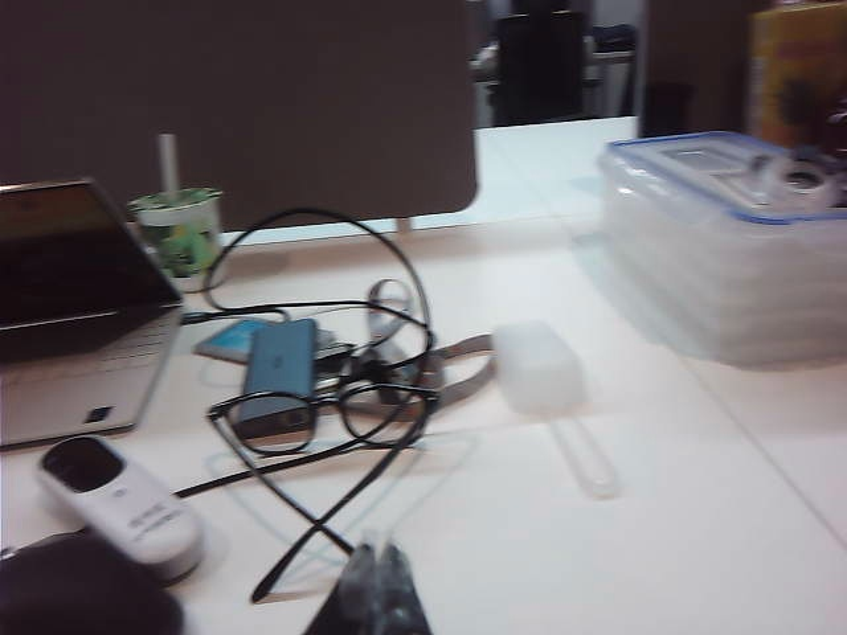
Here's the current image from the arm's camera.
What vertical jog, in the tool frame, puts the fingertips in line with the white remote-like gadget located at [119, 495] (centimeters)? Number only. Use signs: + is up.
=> -17.1
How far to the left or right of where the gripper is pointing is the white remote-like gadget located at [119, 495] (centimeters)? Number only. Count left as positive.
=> +16.2
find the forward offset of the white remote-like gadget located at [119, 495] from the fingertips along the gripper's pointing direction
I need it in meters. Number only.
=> 0.161
